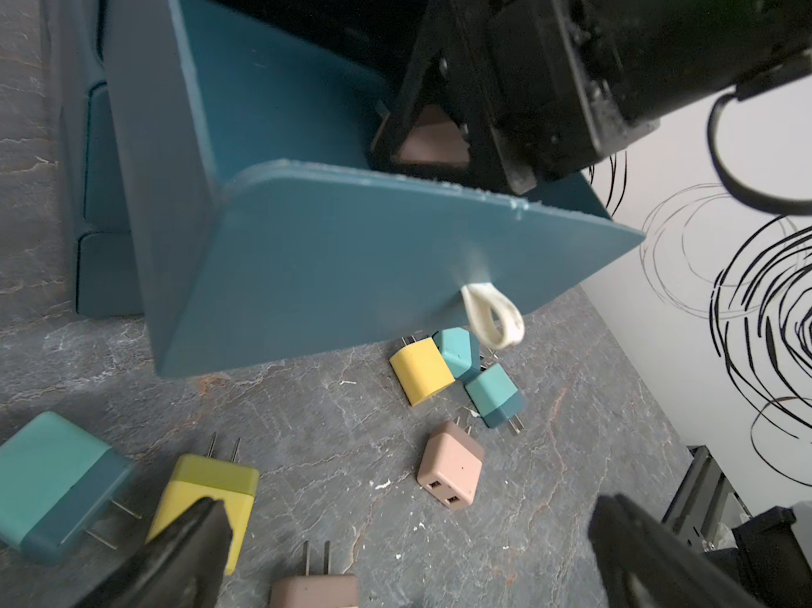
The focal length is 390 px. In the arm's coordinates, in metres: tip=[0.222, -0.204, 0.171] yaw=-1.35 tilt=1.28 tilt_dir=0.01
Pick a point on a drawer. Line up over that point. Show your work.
Drawer: pixel (298, 252)
Going straight down, the gripper lands at: (215, 598)
Gap right in the picture ≈ -0.049 m (measured parallel to the ground, though from here the point appears right of the landing spot)
Gap up in the picture ≈ 0.029 m
Picture right, in the arm's axes = (cos(yaw), sin(yaw)) = (cos(-1.35), sin(-1.35)) = (0.219, -0.976)
Picture up, in the arm's axes = (-sin(yaw), cos(yaw)) = (0.976, 0.219)
Move = gap right · picture right + gap up · picture up = -0.049 · (0.219, -0.976) + 0.029 · (0.976, 0.219) = (0.018, 0.054) m
New position = tip + move = (0.222, -0.204) + (0.018, 0.054) = (0.240, -0.150) m
Length of the move = √(0.018² + 0.054²) = 0.057 m
Already lined up (within 0.02 m)? 0.057 ≥ 0.02, so no
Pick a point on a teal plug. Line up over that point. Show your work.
Teal plug: pixel (36, 492)
Going straight down, the gripper lands at: (215, 598)
Gap right in the picture ≈ -0.087 m
Gap up in the picture ≈ 0.025 m
Picture right, in the arm's axes = (cos(yaw), sin(yaw)) = (cos(-1.35), sin(-1.35)) = (0.219, -0.976)
Picture up, in the arm's axes = (-sin(yaw), cos(yaw)) = (0.976, 0.219)
Move = gap right · picture right + gap up · picture up = -0.087 · (0.219, -0.976) + 0.025 · (0.976, 0.219) = (0.005, 0.090) m
New position = tip + move = (0.222, -0.204) + (0.005, 0.090) = (0.227, -0.114) m
Length of the move = √(0.005² + 0.090²) = 0.090 m
Already lined up (within 0.02 m)? 0.090 ≥ 0.02, so no
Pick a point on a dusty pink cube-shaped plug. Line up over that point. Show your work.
Dusty pink cube-shaped plug: pixel (450, 463)
Going straight down, the gripper lands at: (215, 598)
Gap right in the picture ≈ 0.135 m
Gap up in the picture ≈ 0.081 m
Picture right, in the arm's axes = (cos(yaw), sin(yaw)) = (cos(-1.35), sin(-1.35)) = (0.219, -0.976)
Picture up, in the arm's axes = (-sin(yaw), cos(yaw)) = (0.976, 0.219)
Move = gap right · picture right + gap up · picture up = 0.135 · (0.219, -0.976) + 0.081 · (0.976, 0.219) = (0.109, -0.114) m
New position = tip + move = (0.222, -0.204) + (0.109, -0.114) = (0.331, -0.318) m
Length of the move = √(0.109² + (-0.114)²) = 0.158 m
Already lined up (within 0.02 m)? 0.158 ≥ 0.02, so no
